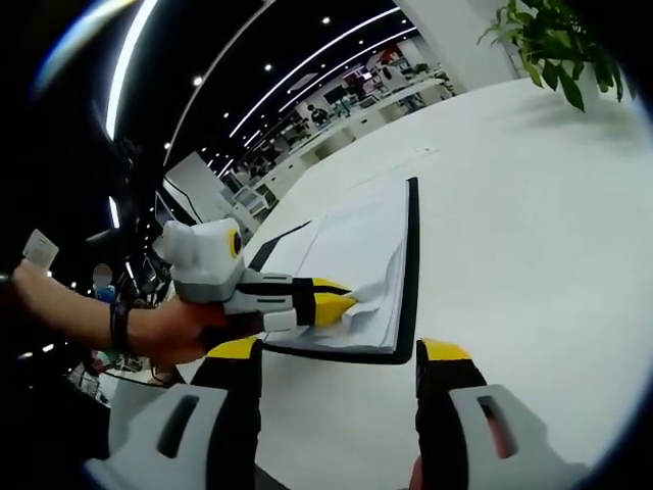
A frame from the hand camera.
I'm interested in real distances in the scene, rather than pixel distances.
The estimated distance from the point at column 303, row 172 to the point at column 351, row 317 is 2.672 meters.
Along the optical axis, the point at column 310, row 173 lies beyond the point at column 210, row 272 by 0.889 meters.
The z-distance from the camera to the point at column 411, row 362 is 0.153 meters.
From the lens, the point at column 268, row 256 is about 0.536 meters away.
